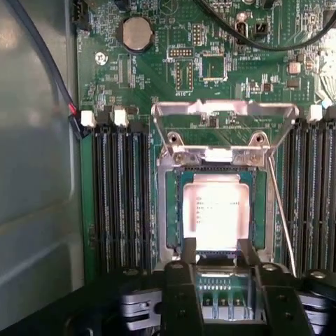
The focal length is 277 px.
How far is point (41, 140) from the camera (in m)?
0.148
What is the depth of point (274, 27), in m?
0.173
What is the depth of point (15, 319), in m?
0.130
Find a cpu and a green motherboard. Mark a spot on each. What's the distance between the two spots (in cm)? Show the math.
Cpu: at (211, 213), depth ≈ 17.8 cm
Green motherboard: at (161, 78), depth ≈ 18.0 cm
Offset across the image ≈ 9.4 cm
Depth offset = 18.0 - 17.8 = 0.2 cm
Straight-line distance = √(offset across the image² + depth offset²) = √(9.4² + 0.2²) = 9.4 cm
